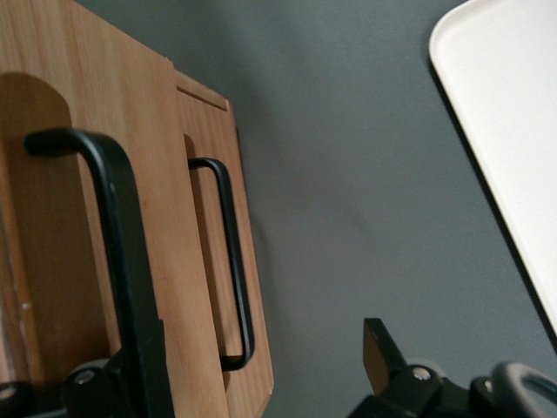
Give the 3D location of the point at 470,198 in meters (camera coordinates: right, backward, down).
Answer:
(0.184, -0.326, -0.010)

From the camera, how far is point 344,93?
1.143 feet

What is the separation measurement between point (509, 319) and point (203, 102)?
356mm

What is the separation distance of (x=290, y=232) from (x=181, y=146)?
18.0cm

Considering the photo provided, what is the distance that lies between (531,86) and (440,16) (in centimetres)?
10.6

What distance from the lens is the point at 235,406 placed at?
11.03 inches

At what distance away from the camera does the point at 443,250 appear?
33.5cm

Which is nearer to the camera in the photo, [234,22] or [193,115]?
[193,115]

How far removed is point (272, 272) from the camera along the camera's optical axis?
0.383 meters

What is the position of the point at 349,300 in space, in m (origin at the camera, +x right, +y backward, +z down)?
(0.073, -0.363, 0.098)

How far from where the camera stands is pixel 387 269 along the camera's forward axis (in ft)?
1.150

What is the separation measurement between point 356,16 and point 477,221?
0.782 feet

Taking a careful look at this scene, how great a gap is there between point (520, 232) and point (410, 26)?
0.744 feet

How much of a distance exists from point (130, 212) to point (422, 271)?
1.003 feet

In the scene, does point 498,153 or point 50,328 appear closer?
point 50,328

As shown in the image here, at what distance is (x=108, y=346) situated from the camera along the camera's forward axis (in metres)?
0.144

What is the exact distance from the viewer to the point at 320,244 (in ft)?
1.203

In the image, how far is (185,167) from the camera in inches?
8.97

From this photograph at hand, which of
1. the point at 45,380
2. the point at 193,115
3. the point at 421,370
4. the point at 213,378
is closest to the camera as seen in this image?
the point at 421,370

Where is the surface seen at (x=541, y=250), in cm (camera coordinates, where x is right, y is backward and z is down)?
(24.4, -31.3, 3.9)

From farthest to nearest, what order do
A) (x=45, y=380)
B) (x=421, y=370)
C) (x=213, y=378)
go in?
1. (x=213, y=378)
2. (x=45, y=380)
3. (x=421, y=370)

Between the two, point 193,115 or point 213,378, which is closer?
point 213,378

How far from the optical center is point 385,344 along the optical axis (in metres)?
0.115
